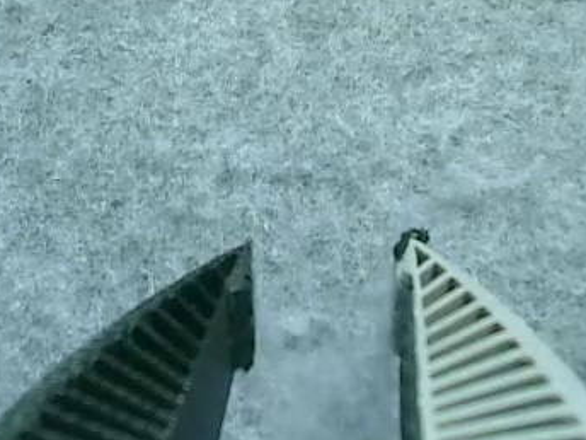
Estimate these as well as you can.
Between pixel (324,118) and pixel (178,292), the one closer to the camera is pixel (178,292).
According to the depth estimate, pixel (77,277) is 180 mm from the camera.
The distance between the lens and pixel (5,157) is 193 mm.
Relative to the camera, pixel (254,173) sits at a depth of 179 mm.
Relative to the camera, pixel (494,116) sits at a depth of 173 mm.
